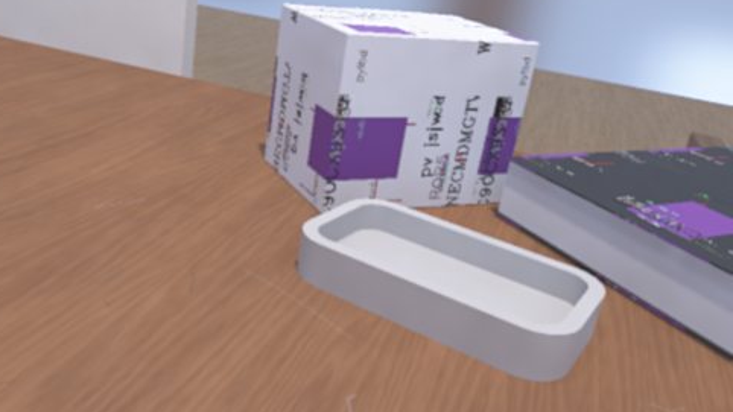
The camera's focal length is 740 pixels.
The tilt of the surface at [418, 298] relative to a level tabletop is 90°.
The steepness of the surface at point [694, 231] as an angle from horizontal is 0°.
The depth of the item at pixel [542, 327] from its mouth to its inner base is 12 millimeters.
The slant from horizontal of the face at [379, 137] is 90°.
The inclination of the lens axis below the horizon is 22°.
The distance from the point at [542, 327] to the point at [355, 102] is 131 millimeters.
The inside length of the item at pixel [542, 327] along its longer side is 93 millimeters.
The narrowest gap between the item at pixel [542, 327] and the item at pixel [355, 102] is 23 millimeters.
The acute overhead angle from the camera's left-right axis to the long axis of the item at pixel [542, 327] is 30°.
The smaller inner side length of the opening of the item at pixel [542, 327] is 47 millimeters.
